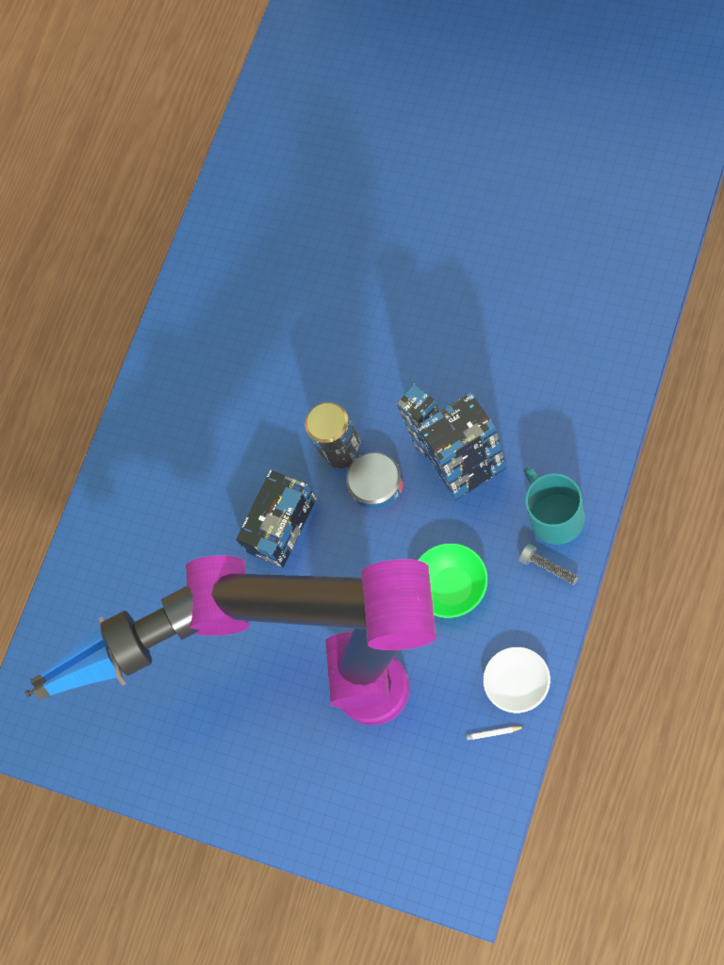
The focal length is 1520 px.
The distance from the camera to the bowl seen at x=517, y=679 is 2.2 meters.
The pencil seen at x=492, y=732 has a depth from the camera of 2.2 meters.
From where the picture was taken, pixel x=609, y=389 is about 2.3 meters away.
